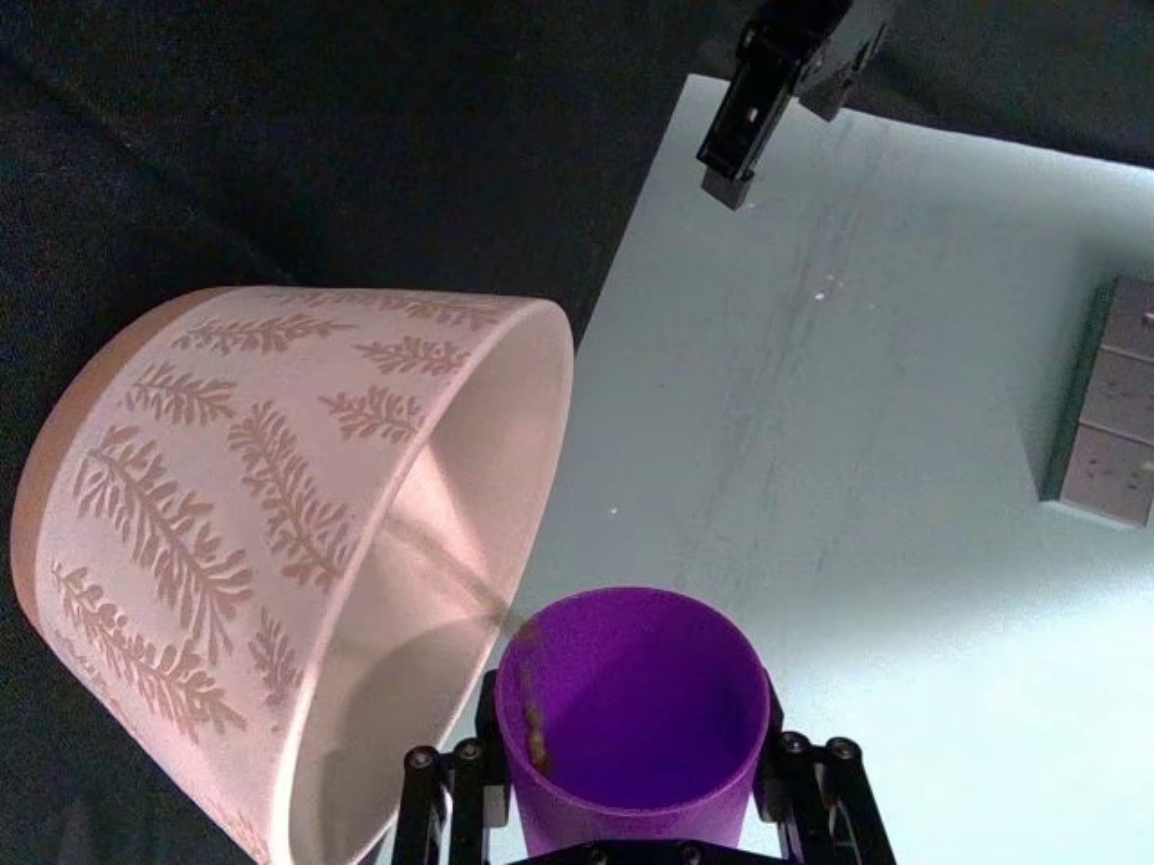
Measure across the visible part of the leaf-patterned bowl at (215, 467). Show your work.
True span ≈ 9.6 cm
Edges: (173, 781), (362, 291)
Span in pixels = √((362 − 173)² + (781 − 291)²) = 525 px
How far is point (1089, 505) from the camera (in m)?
0.725
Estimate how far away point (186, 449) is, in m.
0.118
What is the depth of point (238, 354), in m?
0.129
